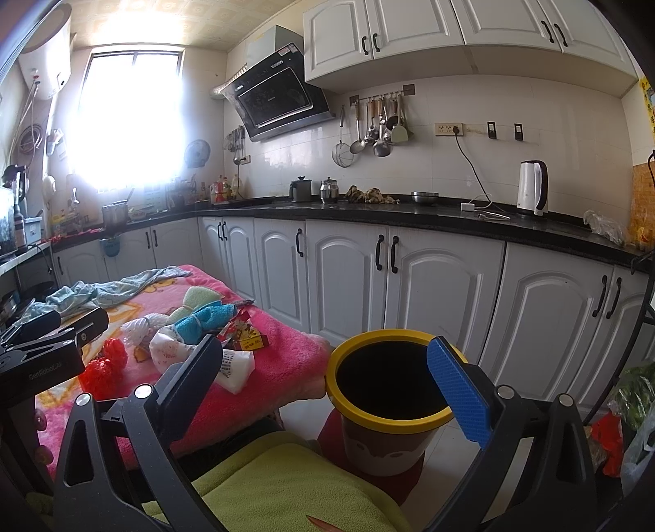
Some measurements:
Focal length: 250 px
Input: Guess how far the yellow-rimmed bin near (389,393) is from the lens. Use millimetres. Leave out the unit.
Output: 557
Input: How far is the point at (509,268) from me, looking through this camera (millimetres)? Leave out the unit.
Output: 583
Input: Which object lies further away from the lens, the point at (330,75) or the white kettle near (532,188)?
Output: point at (330,75)
